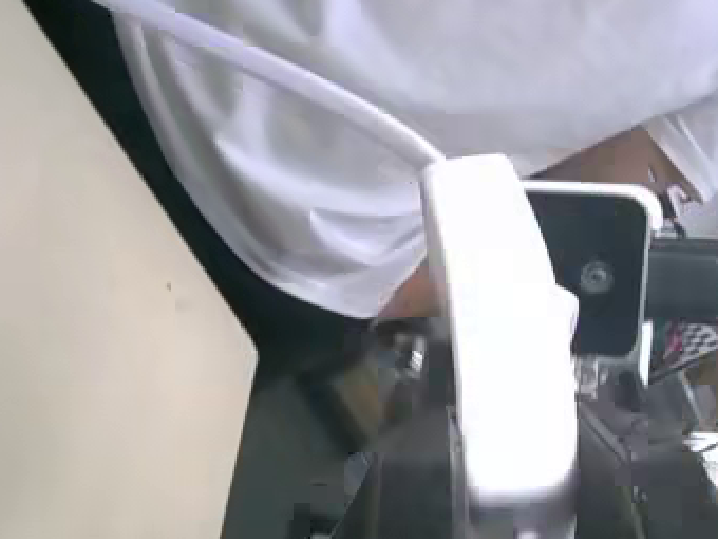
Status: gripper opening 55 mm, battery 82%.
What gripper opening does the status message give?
55 mm
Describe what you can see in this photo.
A bright white device with a white cable or tube attached fills the middle of the view, in front of someone wearing loose white clothing. A plain cream-colored surface is on the left, and a dark panel with a white edge is on the right. The lower part is blurry, with dark parts and some clutter.
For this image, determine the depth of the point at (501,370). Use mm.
about 91 mm
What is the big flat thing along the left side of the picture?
It is a plain cream-colored surface with a straight edge, perhaps a tabletop or board.
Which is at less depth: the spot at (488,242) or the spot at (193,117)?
the spot at (488,242)
